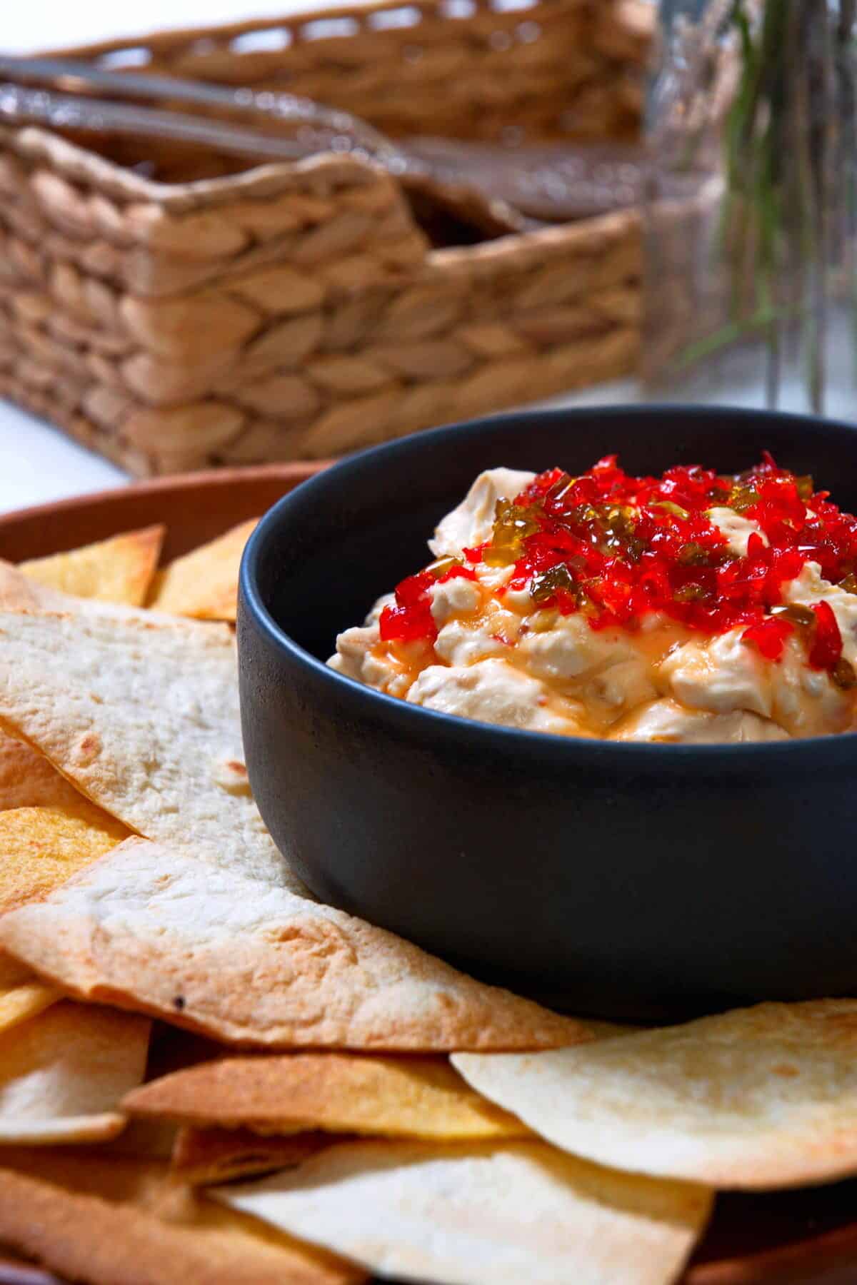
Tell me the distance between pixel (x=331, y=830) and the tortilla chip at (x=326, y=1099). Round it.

7 cm

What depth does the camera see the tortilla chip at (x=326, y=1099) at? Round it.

45 cm

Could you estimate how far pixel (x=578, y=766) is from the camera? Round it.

46 cm

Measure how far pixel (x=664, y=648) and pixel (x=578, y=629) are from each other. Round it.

2 cm

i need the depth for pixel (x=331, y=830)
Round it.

50 cm

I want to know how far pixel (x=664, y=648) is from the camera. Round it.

51 cm

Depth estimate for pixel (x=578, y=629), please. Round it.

51 cm

